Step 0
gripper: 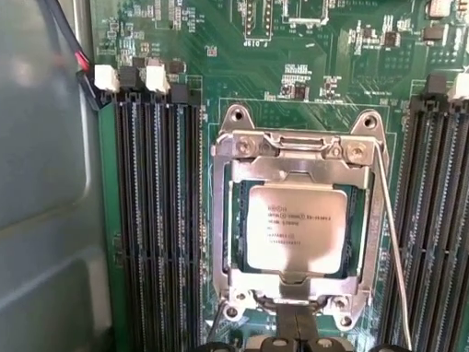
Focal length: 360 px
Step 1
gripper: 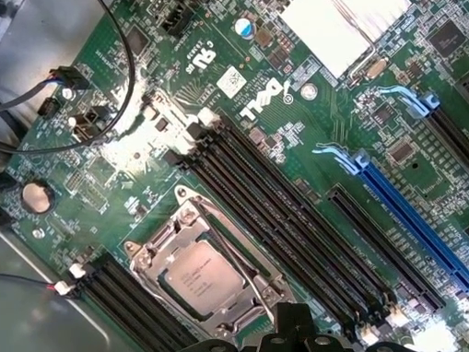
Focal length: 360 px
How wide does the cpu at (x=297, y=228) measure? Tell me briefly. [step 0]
Looks like 44 mm.
